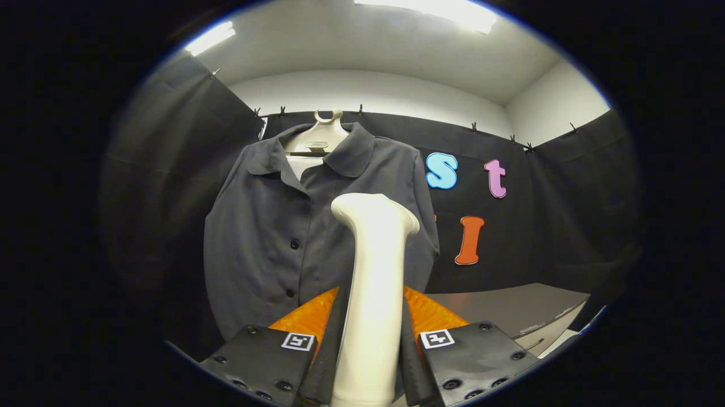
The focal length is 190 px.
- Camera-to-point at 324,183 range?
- 0.324 meters
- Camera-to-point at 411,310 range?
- 0.096 meters
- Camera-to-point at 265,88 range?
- 1.572 meters
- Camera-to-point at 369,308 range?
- 0.090 meters
